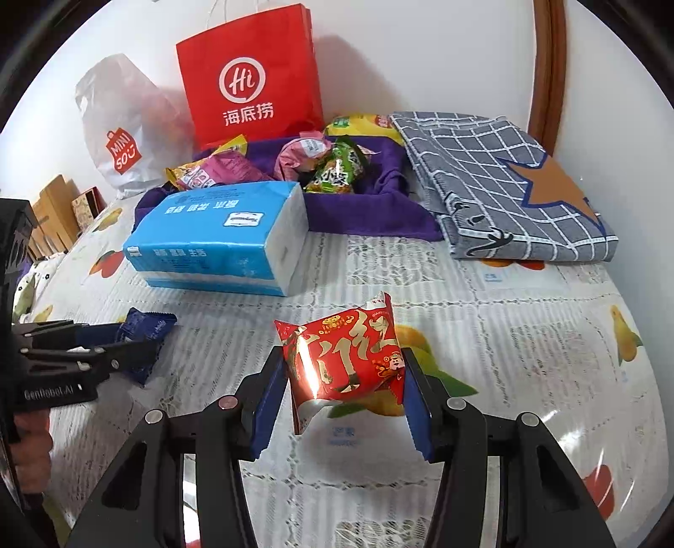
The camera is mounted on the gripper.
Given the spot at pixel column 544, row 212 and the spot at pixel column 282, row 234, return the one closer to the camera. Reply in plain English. The spot at pixel column 282, row 234 is nearer the lens.
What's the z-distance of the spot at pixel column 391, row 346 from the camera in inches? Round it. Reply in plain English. About 4 inches.
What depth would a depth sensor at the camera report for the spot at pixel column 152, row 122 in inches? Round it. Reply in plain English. I'd estimate 12 inches.
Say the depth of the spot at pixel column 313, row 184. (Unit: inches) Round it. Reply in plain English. Estimated at 11 inches.
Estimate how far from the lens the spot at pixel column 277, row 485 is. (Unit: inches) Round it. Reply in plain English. It's roughly 4 inches from the lens.
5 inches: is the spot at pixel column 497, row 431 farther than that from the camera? No
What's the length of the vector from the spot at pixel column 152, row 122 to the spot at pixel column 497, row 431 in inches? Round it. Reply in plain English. Estimated: 23 inches.
